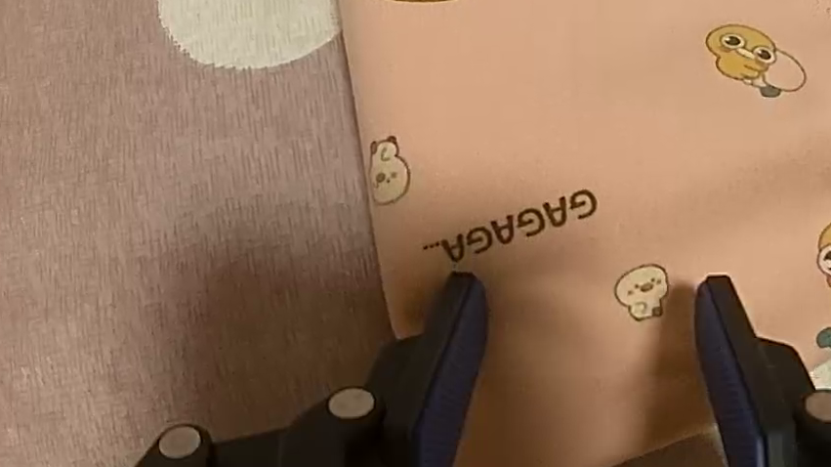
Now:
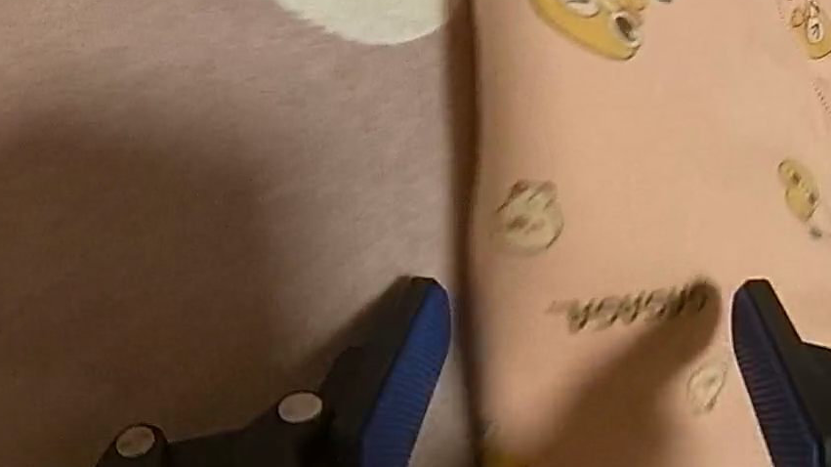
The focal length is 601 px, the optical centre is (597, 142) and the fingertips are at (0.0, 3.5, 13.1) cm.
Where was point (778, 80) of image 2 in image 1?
out of view
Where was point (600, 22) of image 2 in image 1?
out of view
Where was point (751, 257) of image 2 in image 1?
[676, 143]
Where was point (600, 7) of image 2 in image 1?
out of view
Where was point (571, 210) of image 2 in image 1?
[418, 155]
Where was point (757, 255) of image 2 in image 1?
[684, 138]
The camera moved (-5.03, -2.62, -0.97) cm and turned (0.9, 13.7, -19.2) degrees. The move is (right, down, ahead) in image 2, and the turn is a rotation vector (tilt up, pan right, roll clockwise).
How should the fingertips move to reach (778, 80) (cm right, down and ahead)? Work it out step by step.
Same point in image 1: out of view, so can't triangulate
Depth by eye ≈ 18.3 cm
Right of the camera ≈ 5.7 cm
Down from the camera ≈ -2.0 cm
Offset = (right, down, depth) − fingertips = (5.7, -2.0, 18.3) − (0.0, 3.5, 13.1) = (5.7, -5.5, 5.2) cm
Between the fingers? no
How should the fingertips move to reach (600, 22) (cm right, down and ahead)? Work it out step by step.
Same point in image 1: out of view, so can't triangulate
Depth by eye ≈ 13.6 cm
Right of the camera = (x − centre x) × depth / focal length = (600 − 597) × 13.6 / 601 = 0.1 cm
Down from the camera = (y − centre y) × depth / focal length = (22 − 142) × 13.6 / 601 = -2.7 cm
Offset = (right, down, depth) − fingertips = (0.1, -2.7, 13.6) − (0.0, 3.5, 13.1) = (0.1, -6.2, 0.5) cm
Between the fingers? no
